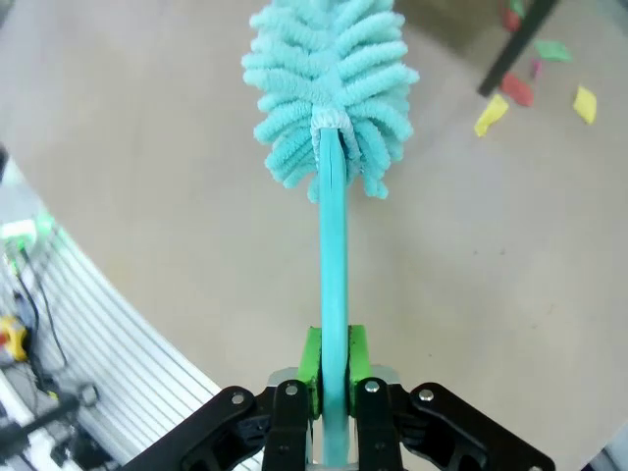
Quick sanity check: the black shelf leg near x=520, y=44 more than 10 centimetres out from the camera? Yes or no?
Yes.

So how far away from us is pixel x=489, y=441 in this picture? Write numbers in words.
Seven centimetres.

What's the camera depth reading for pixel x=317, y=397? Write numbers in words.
Eleven centimetres.

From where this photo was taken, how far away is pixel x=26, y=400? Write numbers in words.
Fifty-seven centimetres.

